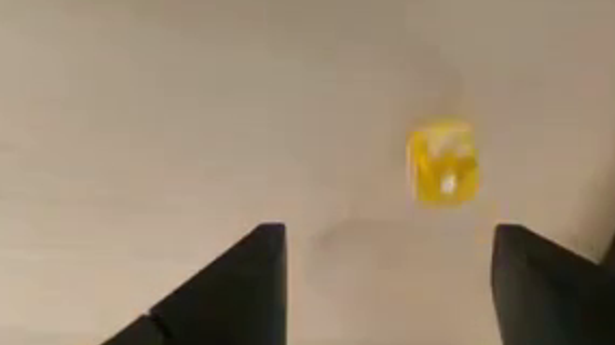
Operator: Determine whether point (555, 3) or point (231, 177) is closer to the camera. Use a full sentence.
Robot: Measured from the camera, the closer of point (555, 3) and point (231, 177) is point (555, 3).
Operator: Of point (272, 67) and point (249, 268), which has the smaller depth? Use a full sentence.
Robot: Between point (272, 67) and point (249, 268), the lens is nearest to point (249, 268).
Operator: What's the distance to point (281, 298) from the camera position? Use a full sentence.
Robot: Measured from the camera, point (281, 298) is 9.4cm away.
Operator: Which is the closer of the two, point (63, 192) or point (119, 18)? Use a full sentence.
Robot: Weighing point (63, 192) against point (119, 18) for camera distance, the nearer is point (119, 18).
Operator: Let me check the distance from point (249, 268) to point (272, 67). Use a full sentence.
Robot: The actual distance between point (249, 268) and point (272, 67) is close to 6.7cm.
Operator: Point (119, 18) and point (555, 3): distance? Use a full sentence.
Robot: distance from point (119, 18) to point (555, 3) is roughly 8.8cm
